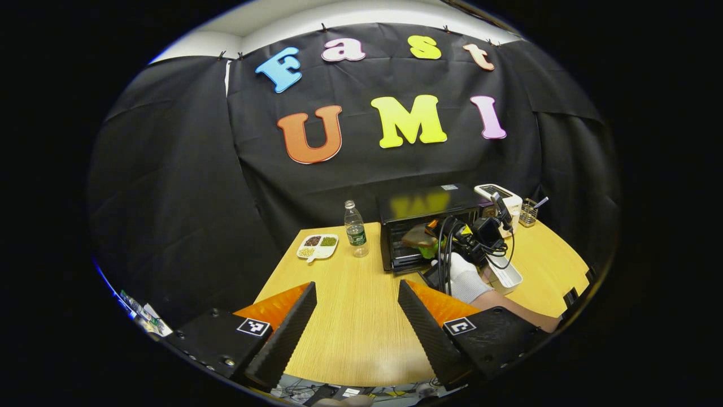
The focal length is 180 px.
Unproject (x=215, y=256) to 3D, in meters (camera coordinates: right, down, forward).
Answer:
(-0.651, 0.253, 0.592)

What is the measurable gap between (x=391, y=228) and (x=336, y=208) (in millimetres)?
470

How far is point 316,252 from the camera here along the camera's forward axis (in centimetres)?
61.5

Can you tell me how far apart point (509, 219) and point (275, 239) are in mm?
1034

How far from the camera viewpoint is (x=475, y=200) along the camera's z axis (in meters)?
0.432

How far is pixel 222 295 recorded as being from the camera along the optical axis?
585 mm

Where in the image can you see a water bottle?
(355, 229)

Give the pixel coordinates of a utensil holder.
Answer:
(529, 212)

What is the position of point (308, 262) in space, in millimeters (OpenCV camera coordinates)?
(-179, 218, 585)

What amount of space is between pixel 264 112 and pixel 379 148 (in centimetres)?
59.3

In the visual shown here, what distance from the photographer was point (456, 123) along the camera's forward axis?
70.3 centimetres

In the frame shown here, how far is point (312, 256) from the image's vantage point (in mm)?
596

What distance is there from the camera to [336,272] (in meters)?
0.532

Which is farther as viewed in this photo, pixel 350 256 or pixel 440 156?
pixel 440 156

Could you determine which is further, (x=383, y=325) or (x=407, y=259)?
(x=407, y=259)

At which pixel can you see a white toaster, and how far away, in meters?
(498, 195), 0.353 meters

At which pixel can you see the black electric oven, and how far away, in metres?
(423, 206), 0.460 metres

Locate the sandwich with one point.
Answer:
(419, 236)

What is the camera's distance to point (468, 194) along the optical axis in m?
0.477

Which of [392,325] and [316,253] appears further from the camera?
[316,253]

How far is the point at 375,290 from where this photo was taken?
44.4cm

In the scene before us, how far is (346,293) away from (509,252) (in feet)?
1.766

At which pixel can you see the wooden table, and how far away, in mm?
[350,316], 368 mm
